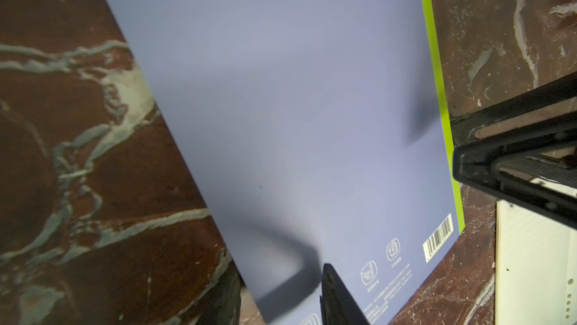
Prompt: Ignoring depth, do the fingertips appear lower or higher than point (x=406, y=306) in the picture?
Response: Higher.

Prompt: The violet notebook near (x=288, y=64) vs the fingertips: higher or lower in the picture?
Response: Higher.

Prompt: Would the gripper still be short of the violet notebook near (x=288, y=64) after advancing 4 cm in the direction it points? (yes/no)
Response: No.

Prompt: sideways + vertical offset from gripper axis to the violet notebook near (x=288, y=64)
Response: 0.3 cm to the right, 7.7 cm up.

